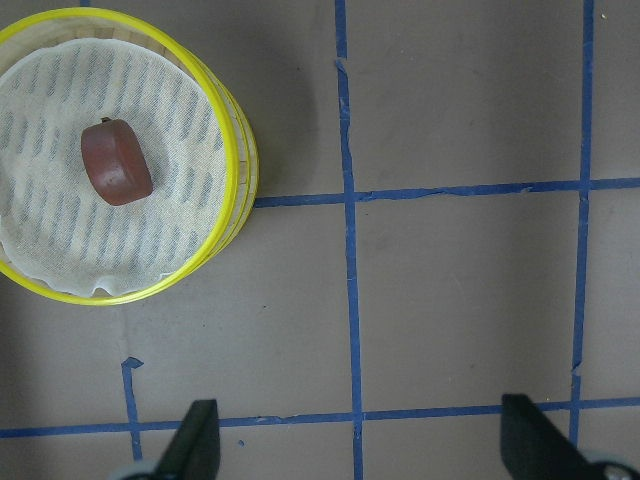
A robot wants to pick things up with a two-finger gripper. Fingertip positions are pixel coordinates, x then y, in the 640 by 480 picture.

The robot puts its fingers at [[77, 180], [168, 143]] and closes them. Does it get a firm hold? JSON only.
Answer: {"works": true}

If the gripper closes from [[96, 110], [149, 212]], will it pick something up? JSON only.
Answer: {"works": true}

